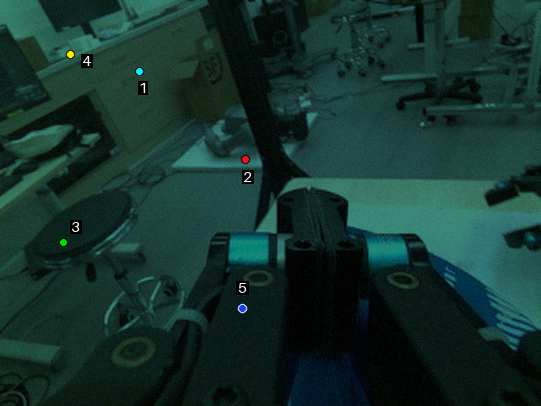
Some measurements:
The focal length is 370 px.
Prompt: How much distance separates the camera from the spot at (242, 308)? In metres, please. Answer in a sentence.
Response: In camera coordinates, the spot at (242, 308) has a depth of 0.06 meters.

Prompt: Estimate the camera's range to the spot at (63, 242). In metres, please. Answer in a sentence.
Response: The scene depth at the spot at (63, 242) is 1.04 meters.

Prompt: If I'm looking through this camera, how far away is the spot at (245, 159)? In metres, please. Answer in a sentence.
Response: The camera's distance to the spot at (245, 159) comes out to 2.31 meters.

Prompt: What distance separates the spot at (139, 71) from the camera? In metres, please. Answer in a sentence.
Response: In this image, the depth of the spot at (139, 71) is roughly 2.81 meters.

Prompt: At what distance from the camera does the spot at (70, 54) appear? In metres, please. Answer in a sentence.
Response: The spot at (70, 54) lies at roughly 2.46 meters from the camera.

